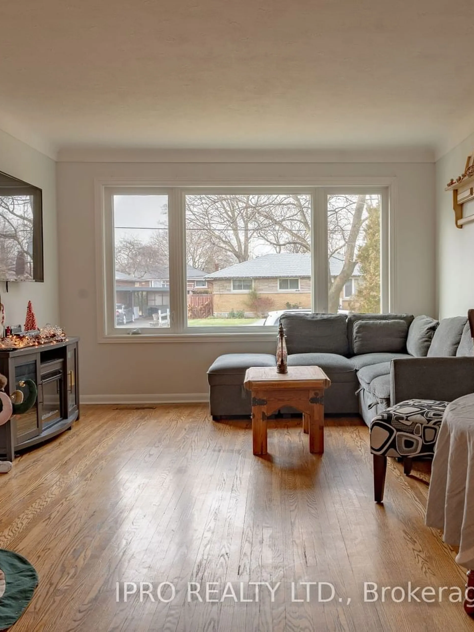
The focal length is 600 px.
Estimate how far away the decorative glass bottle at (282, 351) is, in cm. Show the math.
Endpoints: (281, 322), (281, 374)
Actual size ~ 35.1 cm
Size in the image = 374 - 322 = 52 px
Depth = focal length * actual size / size in the image = 600 * 35.1 / 52 = 405.0 cm
